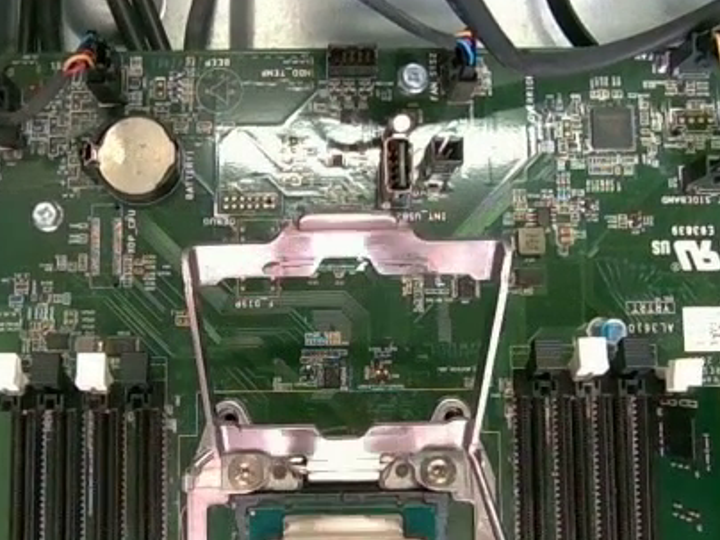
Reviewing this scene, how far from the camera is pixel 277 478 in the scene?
0.166 m

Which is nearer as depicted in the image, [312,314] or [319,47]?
[312,314]

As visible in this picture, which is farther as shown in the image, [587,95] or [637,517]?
[587,95]

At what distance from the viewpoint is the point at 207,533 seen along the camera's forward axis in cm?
16.6

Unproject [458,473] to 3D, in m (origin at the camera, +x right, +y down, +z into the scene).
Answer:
(0.024, 0.049, 0.170)

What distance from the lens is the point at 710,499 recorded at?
15.3cm

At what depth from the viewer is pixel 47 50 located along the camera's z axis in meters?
0.197

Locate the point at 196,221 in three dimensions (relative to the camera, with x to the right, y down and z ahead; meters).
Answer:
(-0.042, -0.012, 0.180)

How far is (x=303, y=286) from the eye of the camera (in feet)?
0.588

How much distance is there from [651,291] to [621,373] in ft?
0.094

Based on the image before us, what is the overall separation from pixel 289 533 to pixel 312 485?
0.012 meters

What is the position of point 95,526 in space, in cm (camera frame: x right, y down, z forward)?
(-6.4, 6.3, 16.5)

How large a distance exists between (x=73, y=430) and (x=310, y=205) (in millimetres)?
81

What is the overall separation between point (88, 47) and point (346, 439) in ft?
0.366

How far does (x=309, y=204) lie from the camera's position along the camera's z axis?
0.183 metres

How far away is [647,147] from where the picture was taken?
0.192 m

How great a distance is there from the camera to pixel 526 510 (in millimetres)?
172

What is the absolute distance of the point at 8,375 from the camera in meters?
0.153

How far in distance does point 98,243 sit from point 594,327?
127 millimetres

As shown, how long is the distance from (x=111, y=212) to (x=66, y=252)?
0.049ft

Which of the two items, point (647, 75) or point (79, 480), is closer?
point (79, 480)
